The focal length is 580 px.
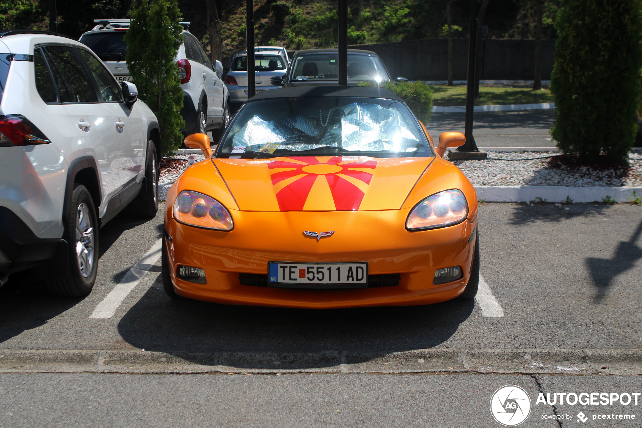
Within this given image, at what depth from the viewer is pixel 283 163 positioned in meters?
3.85

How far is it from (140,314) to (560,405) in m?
2.40

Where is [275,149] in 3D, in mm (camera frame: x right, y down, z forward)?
(-326, -457, 4141)

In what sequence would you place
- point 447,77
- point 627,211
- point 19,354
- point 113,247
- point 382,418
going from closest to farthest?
1. point 382,418
2. point 19,354
3. point 113,247
4. point 627,211
5. point 447,77

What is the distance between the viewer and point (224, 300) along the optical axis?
3.22 m

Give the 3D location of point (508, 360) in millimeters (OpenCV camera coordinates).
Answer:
(966, 752, 2998)

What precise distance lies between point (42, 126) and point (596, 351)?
129 inches

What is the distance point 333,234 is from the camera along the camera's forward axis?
3094 millimetres

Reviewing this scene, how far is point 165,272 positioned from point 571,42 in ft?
20.0

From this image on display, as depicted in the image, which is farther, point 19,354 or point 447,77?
point 447,77

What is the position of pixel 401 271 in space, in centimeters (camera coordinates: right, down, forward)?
(43, 31, 312)

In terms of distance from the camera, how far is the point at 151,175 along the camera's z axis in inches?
229

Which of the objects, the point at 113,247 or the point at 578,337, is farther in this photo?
the point at 113,247

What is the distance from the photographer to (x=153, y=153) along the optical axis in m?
5.93

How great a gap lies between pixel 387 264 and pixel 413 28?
1551 inches

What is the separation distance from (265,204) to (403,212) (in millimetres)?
775

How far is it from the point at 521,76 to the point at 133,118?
30890mm

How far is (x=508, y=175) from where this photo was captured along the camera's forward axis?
753 centimetres

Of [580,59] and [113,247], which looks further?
[580,59]

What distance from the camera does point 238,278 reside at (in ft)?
10.6

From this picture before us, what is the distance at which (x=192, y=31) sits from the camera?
4416cm

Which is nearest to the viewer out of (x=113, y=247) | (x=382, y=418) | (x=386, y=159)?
(x=382, y=418)

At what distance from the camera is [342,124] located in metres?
4.35
